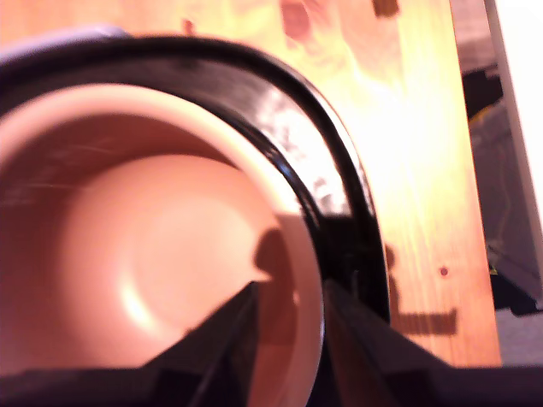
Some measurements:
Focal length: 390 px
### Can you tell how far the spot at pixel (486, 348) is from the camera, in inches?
roughly 12.1 inches

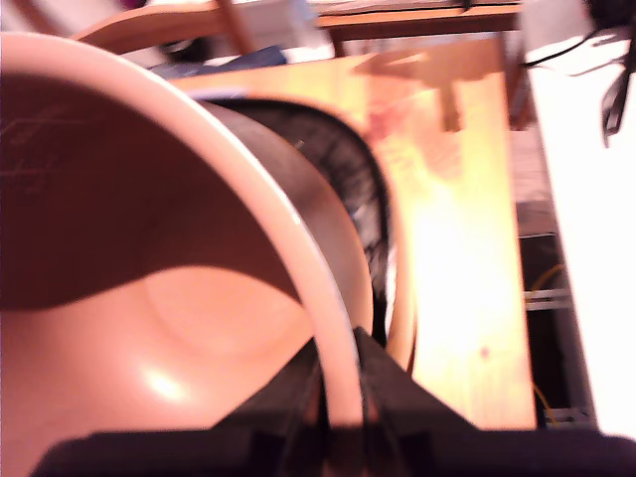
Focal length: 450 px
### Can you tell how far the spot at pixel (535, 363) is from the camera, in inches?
roughly 34.2 inches

